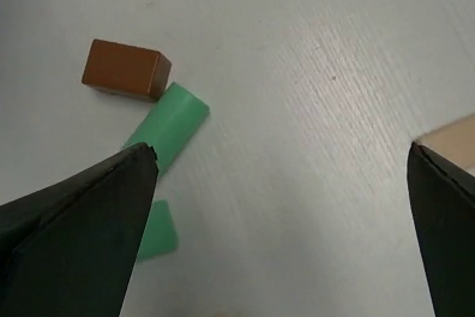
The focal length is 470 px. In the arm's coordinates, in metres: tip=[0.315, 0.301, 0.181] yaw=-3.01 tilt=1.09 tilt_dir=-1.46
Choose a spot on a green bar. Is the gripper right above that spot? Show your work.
Green bar: pixel (175, 118)
Going straight down, the gripper lands at: (281, 178)
Offset right in the picture: about -0.065 m
Offset up in the picture: about 0.035 m
Picture right, in the arm's axes = (cos(yaw), sin(yaw)) = (cos(-3.01), sin(-3.01)) = (-0.991, -0.131)
Picture up, in the arm's axes = (-sin(yaw), cos(yaw)) = (0.131, -0.991)
Move = offset right * picture right + offset up * picture up = -0.065 * (-0.991, -0.131) + 0.035 * (0.131, -0.991) = (0.069, -0.026) m
Goal = tip + move = (0.315, 0.301) + (0.069, -0.026) = (0.384, 0.275) m
Length of the move = sqrt(0.069^2 + (-0.026)^2) = 0.074 m
Lined up (within 0.02 m)? 0.074 >= 0.02, so no
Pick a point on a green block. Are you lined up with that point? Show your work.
Green block: pixel (160, 235)
Going straight down, the gripper lands at: (281, 178)
Offset right in the picture: about -0.074 m
Offset up in the picture: about -0.037 m
Picture right, in the arm's axes = (cos(yaw), sin(yaw)) = (cos(-3.01), sin(-3.01)) = (-0.991, -0.131)
Picture up, in the arm's axes = (-sin(yaw), cos(yaw)) = (0.131, -0.991)
Move = offset right * picture right + offset up * picture up = -0.074 * (-0.991, -0.131) + (-0.037) * (0.131, -0.991) = (0.068, 0.046) m
Goal = tip + move = (0.315, 0.301) + (0.068, 0.046) = (0.383, 0.347) m
Length of the move = sqrt(0.068^2 + 0.046^2) = 0.082 m
Lined up (within 0.02 m)? 0.082 >= 0.02, so no
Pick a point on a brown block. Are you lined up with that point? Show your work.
Brown block: pixel (122, 70)
Going straight down, the gripper lands at: (281, 178)
Offset right in the picture: about -0.100 m
Offset up in the picture: about 0.064 m
Picture right, in the arm's axes = (cos(yaw), sin(yaw)) = (cos(-3.01), sin(-3.01)) = (-0.991, -0.131)
Picture up, in the arm's axes = (-sin(yaw), cos(yaw)) = (0.131, -0.991)
Move = offset right * picture right + offset up * picture up = -0.100 * (-0.991, -0.131) + 0.064 * (0.131, -0.991) = (0.107, -0.050) m
Goal = tip + move = (0.315, 0.301) + (0.107, -0.050) = (0.422, 0.251) m
Length of the move = sqrt(0.107^2 + (-0.050)^2) = 0.118 m
Lined up (within 0.02 m)? 0.118 >= 0.02, so no
